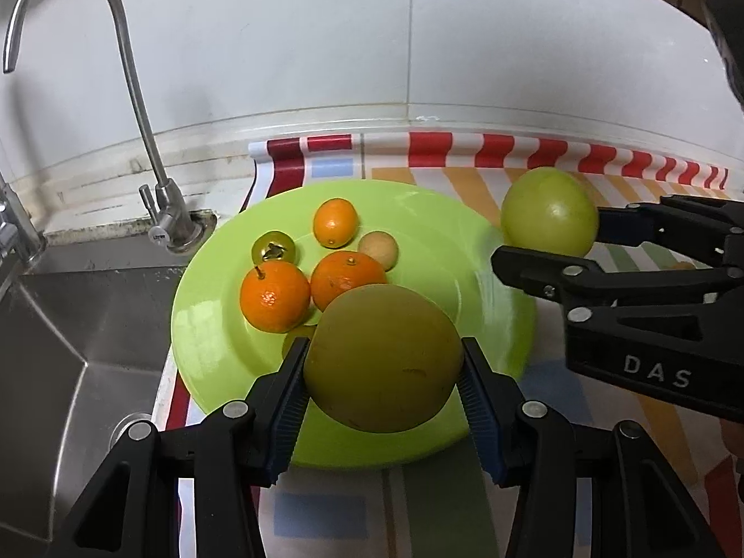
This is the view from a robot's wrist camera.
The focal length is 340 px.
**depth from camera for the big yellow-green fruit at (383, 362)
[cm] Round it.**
about 9 cm

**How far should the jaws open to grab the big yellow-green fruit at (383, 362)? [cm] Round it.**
about 4 cm

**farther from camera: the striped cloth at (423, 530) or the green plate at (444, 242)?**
the green plate

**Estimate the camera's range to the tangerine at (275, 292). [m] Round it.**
about 0.17 m

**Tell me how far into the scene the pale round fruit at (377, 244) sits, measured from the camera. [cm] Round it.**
about 21 cm

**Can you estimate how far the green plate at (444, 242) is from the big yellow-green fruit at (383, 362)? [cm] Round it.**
about 16 cm

